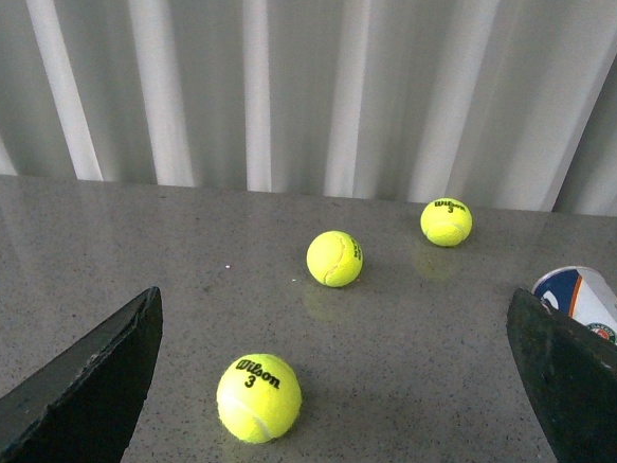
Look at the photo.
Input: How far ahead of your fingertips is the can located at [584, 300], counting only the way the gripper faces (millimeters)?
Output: about 194 millimeters
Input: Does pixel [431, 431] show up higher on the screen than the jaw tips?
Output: no
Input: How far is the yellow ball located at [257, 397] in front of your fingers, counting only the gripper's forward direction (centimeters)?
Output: about 13.1 centimeters
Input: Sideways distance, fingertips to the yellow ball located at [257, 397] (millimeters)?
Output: left by 35 millimeters
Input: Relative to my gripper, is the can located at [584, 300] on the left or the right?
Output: right
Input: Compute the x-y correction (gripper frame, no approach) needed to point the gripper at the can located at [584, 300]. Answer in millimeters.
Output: right by 239 millimeters and down by 169 millimeters
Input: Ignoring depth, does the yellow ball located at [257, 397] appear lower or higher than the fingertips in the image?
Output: lower
